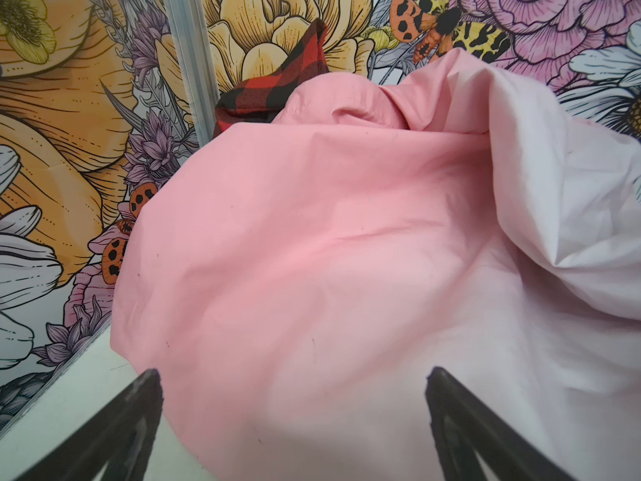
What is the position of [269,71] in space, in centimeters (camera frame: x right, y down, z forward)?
(-8.2, -25.1, 41.7)

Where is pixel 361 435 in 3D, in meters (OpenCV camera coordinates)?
(0.020, 0.090, 0.139)

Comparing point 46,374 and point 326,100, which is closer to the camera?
point 326,100

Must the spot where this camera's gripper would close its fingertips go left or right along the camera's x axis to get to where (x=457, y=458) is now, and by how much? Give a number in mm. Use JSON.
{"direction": "right", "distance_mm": 50}

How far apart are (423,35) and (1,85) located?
458 mm

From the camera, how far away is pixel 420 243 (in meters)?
0.233

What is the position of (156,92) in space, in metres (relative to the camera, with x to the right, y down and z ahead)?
(-0.234, -0.197, 0.360)

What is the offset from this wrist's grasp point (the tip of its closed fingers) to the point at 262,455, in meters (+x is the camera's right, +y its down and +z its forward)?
(-0.023, 0.064, 0.056)

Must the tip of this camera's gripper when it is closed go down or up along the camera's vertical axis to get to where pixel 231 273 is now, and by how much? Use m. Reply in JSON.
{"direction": "up", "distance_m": 0.024}

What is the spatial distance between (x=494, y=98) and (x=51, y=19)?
1.276ft

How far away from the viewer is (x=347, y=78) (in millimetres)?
222

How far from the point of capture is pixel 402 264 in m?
0.218

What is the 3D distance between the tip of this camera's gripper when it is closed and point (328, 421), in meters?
0.066

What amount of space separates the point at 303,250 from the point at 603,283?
0.625 ft

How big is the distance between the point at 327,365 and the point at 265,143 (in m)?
0.150

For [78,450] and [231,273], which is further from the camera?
[231,273]

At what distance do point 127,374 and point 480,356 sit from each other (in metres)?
0.261

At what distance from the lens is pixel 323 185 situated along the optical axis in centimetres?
22.3

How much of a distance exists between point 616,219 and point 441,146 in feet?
0.533

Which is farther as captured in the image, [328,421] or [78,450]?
[328,421]

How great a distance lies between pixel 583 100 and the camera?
0.371 m

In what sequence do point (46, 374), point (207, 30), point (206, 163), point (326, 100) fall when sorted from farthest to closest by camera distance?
point (207, 30) → point (46, 374) → point (326, 100) → point (206, 163)

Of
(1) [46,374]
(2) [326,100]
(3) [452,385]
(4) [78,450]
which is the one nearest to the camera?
(4) [78,450]

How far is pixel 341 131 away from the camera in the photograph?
212 millimetres

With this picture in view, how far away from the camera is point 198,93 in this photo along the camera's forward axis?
1.400ft

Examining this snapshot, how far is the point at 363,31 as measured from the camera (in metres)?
0.374

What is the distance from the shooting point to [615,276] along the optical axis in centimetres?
17.3
